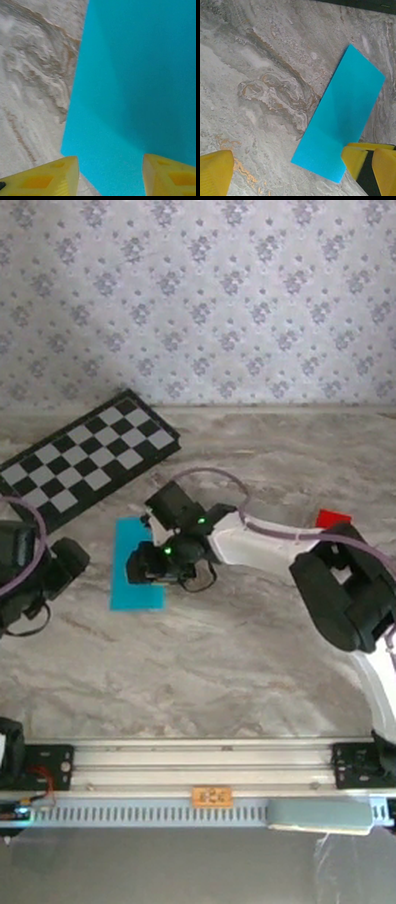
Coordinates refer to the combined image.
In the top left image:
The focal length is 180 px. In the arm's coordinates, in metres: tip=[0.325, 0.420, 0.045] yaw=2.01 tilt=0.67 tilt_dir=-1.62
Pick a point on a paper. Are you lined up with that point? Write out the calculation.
Paper: at (162, 79)
Spot straight below the gripper: (127, 151)
Gap right in the image ≈ 0.022 m
Gap up in the image ≈ 0.044 m
Image right, in the arm's axes = (cos(yaw), sin(yaw)) = (cos(2.01), sin(2.01)) = (-0.425, 0.905)
Image up, in the arm's axes = (-sin(yaw), cos(yaw)) = (-0.905, -0.425)
Move = gap right × image right + gap up × image up = 0.022 × (-0.425, 0.905) + 0.044 × (-0.905, -0.425) = (-0.049, 0.001) m
Goal = tip + move = (0.325, 0.420) + (-0.049, 0.001) = (0.276, 0.421) m
Length of the move = √((-0.049)² + 0.001²) = 0.049 m
Lined up (within 0.02 m)? 0.049 ≥ 0.02, so no
